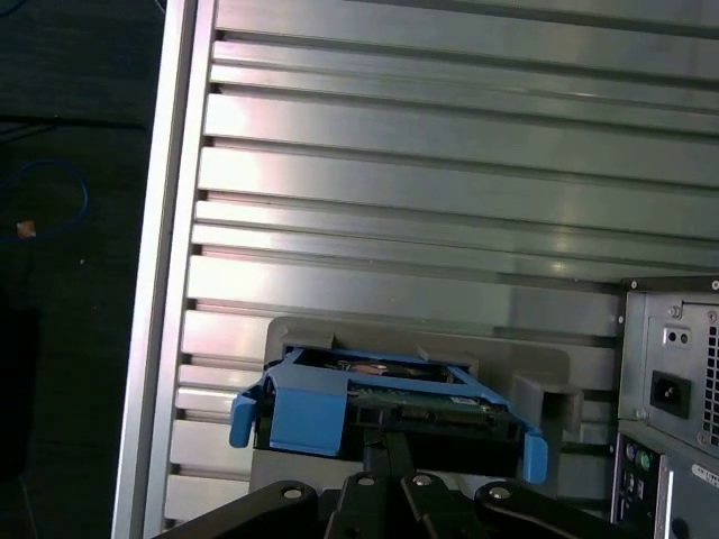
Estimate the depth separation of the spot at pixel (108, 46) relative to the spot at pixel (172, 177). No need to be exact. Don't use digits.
eighty-four centimetres
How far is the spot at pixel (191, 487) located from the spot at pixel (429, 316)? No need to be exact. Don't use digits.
twenty-one centimetres
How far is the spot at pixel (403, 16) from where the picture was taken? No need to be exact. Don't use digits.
thirty-three centimetres
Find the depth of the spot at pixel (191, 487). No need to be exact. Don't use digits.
thirty-two centimetres
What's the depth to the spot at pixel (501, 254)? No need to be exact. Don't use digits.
thirty-two centimetres
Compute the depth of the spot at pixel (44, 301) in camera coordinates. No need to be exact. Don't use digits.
one hundred thirteen centimetres
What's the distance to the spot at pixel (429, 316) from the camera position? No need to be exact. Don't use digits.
thirty-two centimetres
